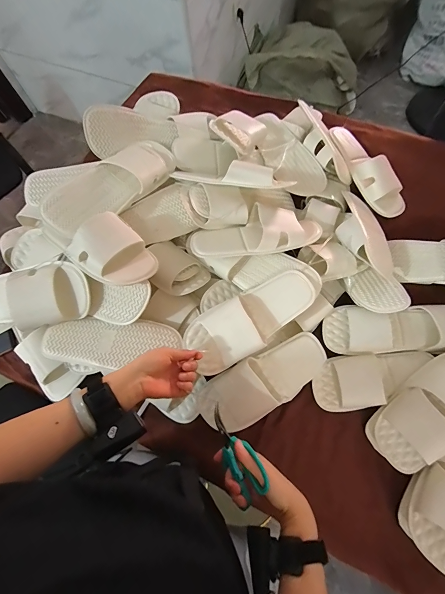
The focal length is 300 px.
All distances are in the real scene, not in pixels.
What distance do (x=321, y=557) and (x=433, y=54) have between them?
2.437m

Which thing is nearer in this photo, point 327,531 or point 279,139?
point 327,531

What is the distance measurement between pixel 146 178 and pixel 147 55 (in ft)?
3.762

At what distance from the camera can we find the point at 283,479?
0.419m

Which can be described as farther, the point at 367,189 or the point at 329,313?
the point at 367,189

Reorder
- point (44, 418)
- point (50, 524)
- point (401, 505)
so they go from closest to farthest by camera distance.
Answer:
1. point (50, 524)
2. point (44, 418)
3. point (401, 505)

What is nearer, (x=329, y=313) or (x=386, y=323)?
(x=386, y=323)

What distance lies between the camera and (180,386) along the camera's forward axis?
47.3 cm

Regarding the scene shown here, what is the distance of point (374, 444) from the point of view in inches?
21.72

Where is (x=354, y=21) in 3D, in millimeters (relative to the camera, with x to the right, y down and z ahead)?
(765, -1600, 1753)

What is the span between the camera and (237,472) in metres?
0.447

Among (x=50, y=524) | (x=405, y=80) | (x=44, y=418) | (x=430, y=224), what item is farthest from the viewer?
(x=405, y=80)

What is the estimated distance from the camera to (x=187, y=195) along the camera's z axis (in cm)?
62.8

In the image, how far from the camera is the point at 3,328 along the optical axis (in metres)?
0.617

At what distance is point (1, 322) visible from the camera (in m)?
0.619

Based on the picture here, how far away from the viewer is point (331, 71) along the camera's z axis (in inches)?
62.28

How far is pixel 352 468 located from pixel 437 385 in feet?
0.728

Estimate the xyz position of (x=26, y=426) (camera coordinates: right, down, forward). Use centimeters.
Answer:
(-23.9, 15.8, 36.8)

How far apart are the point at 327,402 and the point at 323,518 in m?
0.197

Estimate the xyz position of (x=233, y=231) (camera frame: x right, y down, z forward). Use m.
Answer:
(0.024, -0.141, 0.656)

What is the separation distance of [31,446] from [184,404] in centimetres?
29.6

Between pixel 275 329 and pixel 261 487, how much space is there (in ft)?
0.877

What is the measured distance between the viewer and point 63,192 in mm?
570
